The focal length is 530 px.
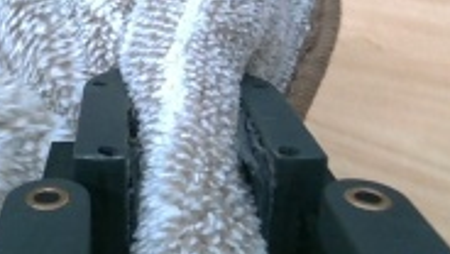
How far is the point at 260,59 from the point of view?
119mm

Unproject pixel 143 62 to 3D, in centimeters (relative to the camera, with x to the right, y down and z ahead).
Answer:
(-1.6, -1.2, 10.0)

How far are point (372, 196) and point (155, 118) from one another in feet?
0.117

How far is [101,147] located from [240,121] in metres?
0.026

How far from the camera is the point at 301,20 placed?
142 mm

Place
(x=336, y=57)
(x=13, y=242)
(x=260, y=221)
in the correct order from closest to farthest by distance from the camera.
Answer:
(x=13, y=242), (x=260, y=221), (x=336, y=57)

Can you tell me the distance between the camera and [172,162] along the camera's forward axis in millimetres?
85

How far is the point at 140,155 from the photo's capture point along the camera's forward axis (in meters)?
0.088

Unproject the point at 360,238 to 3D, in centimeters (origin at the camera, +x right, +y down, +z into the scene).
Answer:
(1.6, 1.3, 6.9)

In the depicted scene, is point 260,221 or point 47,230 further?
point 260,221

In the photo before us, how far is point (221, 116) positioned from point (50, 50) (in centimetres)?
5.4

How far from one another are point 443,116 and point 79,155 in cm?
22.3

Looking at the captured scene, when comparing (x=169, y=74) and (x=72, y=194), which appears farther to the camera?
(x=169, y=74)

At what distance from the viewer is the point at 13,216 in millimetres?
65

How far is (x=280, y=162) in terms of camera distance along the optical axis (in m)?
0.081

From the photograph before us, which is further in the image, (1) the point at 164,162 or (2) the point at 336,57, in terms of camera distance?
(2) the point at 336,57

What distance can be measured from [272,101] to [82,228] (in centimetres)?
4.3

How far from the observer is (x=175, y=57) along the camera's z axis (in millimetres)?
97

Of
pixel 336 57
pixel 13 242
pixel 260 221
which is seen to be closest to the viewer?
pixel 13 242

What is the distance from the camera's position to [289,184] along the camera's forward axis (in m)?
0.082

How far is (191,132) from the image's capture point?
0.088 metres

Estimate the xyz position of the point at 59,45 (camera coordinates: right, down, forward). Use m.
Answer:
(-0.040, -0.020, 0.122)

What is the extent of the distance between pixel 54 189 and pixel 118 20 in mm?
56
